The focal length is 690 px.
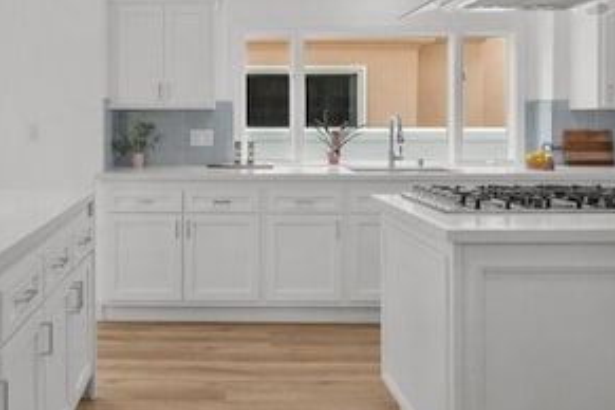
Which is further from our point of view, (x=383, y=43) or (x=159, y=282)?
(x=383, y=43)

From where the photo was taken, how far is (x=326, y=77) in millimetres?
5420

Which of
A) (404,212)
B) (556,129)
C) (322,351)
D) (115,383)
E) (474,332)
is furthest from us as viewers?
(556,129)

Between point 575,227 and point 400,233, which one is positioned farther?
point 400,233

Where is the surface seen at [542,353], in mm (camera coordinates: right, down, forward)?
(714, 453, 2390)

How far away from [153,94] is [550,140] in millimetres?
2951

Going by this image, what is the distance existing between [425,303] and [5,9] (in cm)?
326

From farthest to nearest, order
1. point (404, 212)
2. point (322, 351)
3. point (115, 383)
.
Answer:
point (322, 351) > point (115, 383) > point (404, 212)

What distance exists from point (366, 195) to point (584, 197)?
1.78 meters

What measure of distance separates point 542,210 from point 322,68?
2972mm

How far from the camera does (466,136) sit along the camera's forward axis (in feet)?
18.3

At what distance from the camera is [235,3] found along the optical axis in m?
5.12

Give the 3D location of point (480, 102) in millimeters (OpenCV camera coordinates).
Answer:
(1314, -813, 5604)

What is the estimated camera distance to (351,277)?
458 centimetres

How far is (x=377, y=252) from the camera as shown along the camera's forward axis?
457cm

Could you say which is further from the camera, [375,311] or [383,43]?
[383,43]

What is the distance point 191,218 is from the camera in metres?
4.41

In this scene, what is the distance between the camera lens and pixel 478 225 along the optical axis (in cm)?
239

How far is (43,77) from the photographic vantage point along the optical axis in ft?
14.0

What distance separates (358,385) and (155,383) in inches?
38.5

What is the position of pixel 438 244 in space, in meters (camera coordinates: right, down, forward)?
(0.42, 0.12, 2.46)

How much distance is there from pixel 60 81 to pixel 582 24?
12.1 ft

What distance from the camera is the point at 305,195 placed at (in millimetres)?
4521
